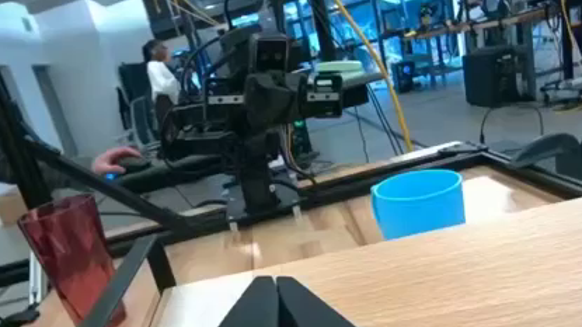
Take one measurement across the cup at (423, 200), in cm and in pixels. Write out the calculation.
Actual size ≈ 8.7 cm
Opposite edges: (373, 211), (462, 192)
Size in pixels = √((462 - 373)² + (211 - 192)²) = 91 px
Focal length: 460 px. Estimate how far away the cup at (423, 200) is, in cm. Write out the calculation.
Depth = focal length · actual size / size in pixels = 460 · 8.7 / 91 = 44.0 cm
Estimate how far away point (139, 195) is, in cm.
77.3
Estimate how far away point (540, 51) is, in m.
4.08
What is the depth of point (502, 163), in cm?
67.3
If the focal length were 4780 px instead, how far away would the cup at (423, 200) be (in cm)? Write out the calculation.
Depth = focal length · actual size / size in pixels = 4780 · 8.7 / 91 = 457.0 cm
